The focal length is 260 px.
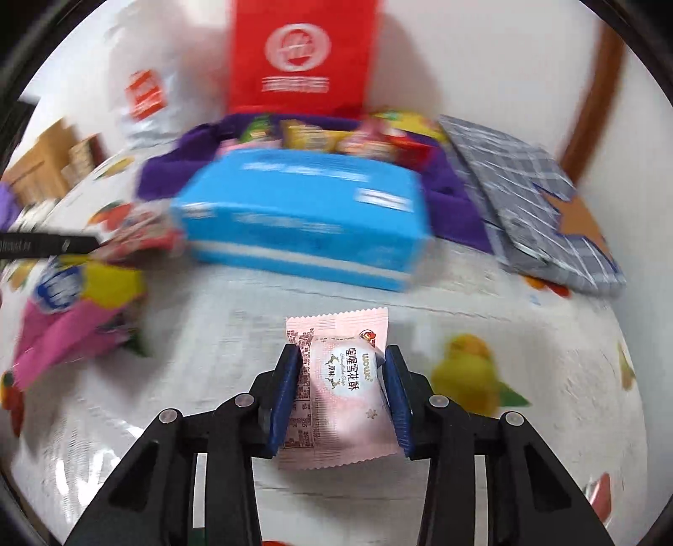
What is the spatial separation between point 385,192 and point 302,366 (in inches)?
4.24

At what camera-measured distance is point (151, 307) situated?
0.144 meters

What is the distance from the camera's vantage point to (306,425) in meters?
0.093

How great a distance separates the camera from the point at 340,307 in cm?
16.3

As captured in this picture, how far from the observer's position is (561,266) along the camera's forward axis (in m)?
0.183

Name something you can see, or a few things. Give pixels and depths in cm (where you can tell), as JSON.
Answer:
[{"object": "pale pink snack packet", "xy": [341, 391], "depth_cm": 9.8}, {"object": "tablecloth", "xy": [561, 378]}, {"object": "blue tissue box", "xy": [303, 219], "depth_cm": 13.3}]

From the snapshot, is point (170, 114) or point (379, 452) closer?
point (379, 452)

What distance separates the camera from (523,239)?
0.591ft

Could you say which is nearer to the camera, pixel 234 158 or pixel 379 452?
pixel 379 452

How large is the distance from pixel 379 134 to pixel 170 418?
0.280 m

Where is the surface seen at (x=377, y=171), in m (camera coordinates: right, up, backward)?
(0.024, 0.078, -0.164)

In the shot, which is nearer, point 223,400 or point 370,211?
point 223,400

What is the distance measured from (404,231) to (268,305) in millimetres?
93

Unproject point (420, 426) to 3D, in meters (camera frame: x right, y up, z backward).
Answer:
(0.024, -0.044, -0.069)

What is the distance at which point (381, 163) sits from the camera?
0.575ft

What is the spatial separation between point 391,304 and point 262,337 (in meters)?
0.085

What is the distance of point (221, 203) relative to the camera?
0.433 feet

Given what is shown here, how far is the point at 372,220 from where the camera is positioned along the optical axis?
0.437 ft
